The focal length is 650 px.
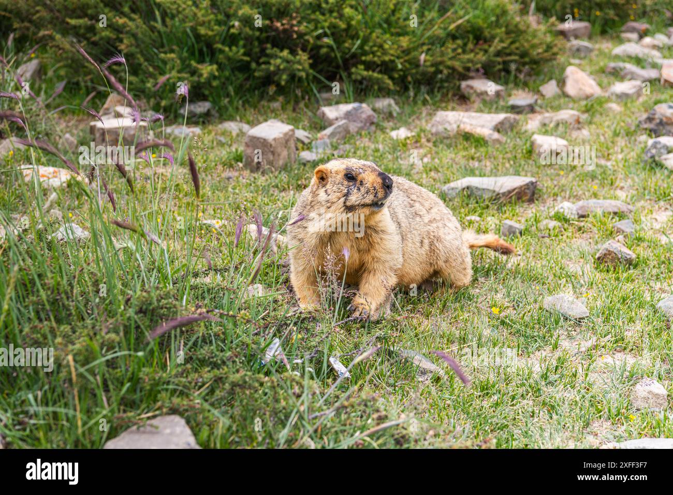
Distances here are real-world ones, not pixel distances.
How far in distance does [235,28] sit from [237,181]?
7.48 feet

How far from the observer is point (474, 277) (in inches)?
215

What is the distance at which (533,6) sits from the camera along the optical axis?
11.0 meters

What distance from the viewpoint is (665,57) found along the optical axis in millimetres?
10484

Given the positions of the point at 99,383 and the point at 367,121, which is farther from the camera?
the point at 367,121

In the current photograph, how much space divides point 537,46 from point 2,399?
336 inches

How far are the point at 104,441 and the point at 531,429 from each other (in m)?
2.19

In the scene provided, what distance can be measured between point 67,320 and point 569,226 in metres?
4.75

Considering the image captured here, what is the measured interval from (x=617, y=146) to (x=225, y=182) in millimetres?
4673

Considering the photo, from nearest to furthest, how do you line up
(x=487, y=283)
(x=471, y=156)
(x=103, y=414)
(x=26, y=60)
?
(x=103, y=414) → (x=487, y=283) → (x=471, y=156) → (x=26, y=60)

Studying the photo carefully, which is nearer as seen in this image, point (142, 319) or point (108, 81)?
point (142, 319)

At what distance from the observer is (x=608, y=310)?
15.4 ft

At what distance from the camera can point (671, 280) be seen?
205 inches

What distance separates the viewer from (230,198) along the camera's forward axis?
20.6 ft

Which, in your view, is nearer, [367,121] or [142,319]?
[142,319]

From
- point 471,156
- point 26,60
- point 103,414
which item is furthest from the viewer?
point 26,60

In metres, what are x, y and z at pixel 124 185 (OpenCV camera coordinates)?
(-1.55, -0.46, 4.75)

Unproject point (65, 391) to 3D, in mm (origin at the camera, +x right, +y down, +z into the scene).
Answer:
(-1150, 612, 2758)

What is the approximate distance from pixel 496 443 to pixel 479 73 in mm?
6802

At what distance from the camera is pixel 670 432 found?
11.3 feet

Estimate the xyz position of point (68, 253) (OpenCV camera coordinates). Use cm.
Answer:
(-152, 4, 367)

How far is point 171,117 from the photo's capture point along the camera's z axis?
8.02 metres

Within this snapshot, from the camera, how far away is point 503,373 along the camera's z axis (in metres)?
3.98
